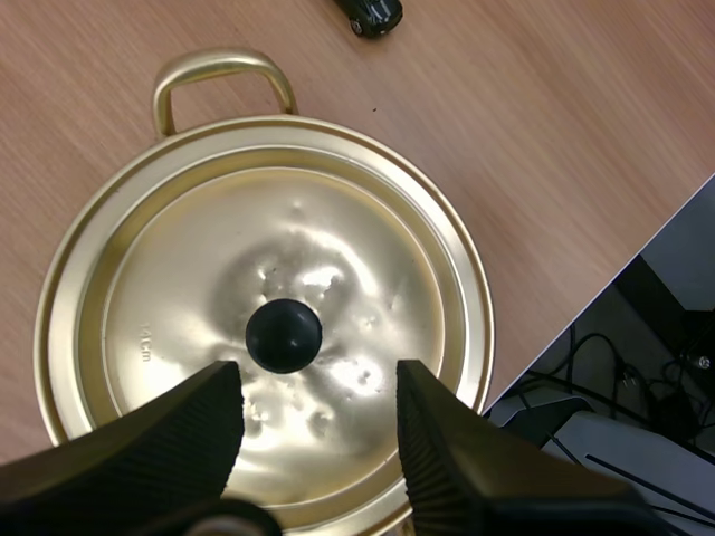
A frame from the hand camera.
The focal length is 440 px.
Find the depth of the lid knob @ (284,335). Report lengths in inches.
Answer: around 6.1 inches
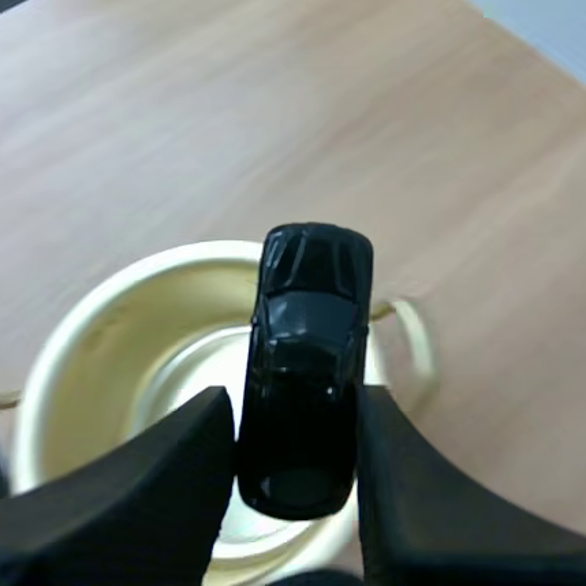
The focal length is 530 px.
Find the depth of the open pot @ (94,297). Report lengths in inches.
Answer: around 10.2 inches
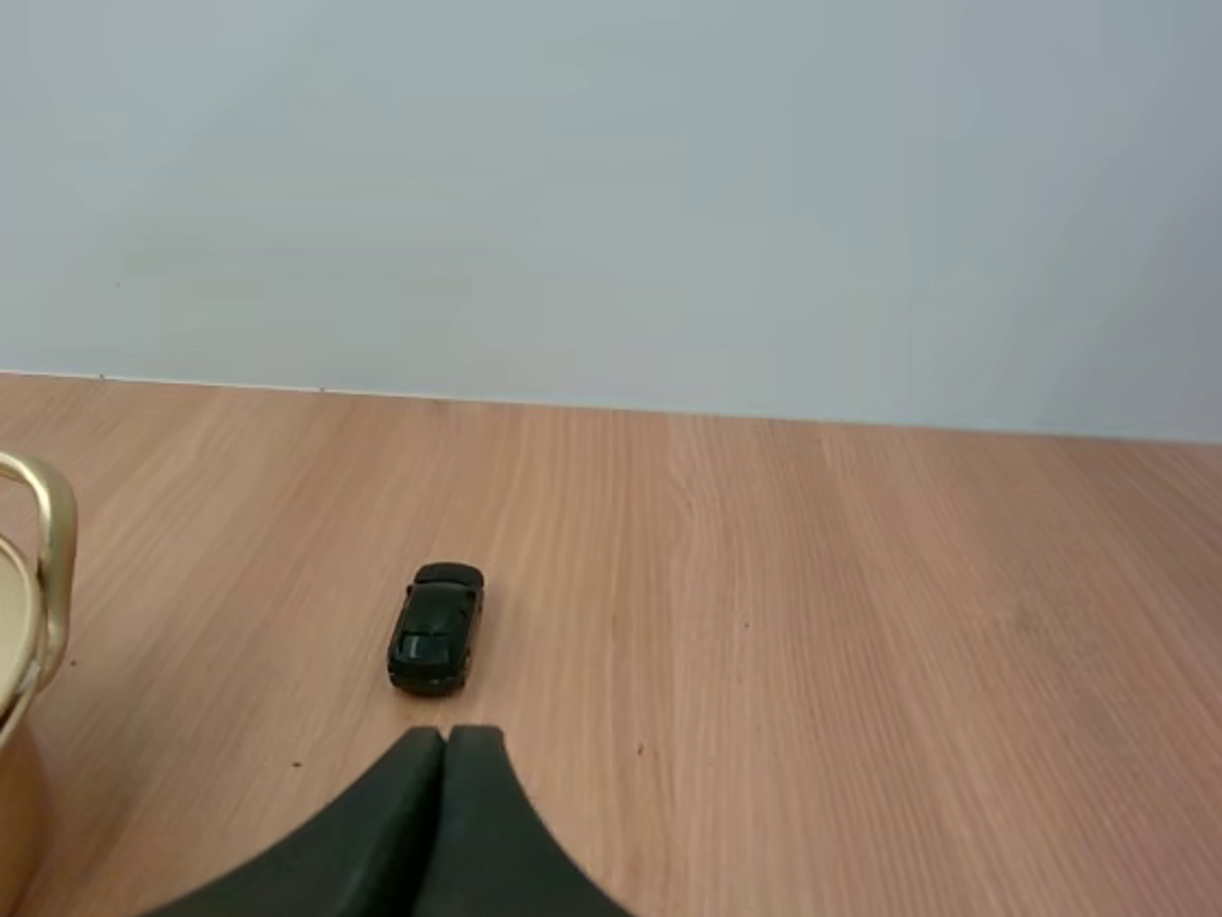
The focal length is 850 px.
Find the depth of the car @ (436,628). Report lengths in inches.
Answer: around 11.8 inches
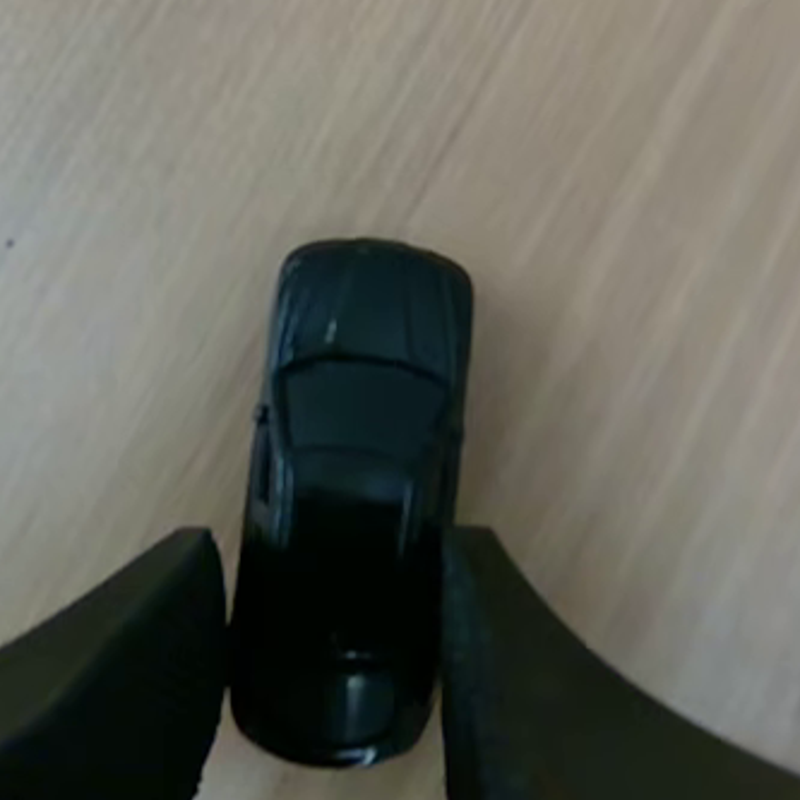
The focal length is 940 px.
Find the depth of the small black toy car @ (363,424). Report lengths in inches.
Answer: around 4.4 inches
